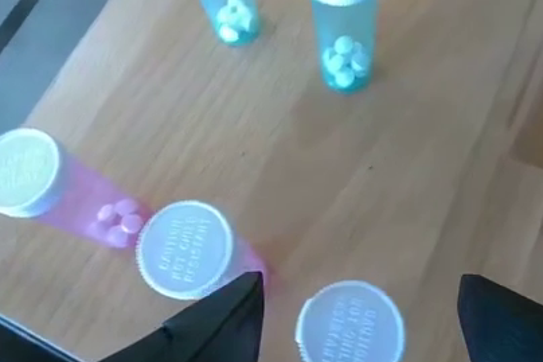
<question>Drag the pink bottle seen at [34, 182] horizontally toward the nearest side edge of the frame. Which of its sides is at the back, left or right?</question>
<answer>Right.</answer>
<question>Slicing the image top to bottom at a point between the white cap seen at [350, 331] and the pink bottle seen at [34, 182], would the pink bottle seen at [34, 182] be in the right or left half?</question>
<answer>Left.</answer>
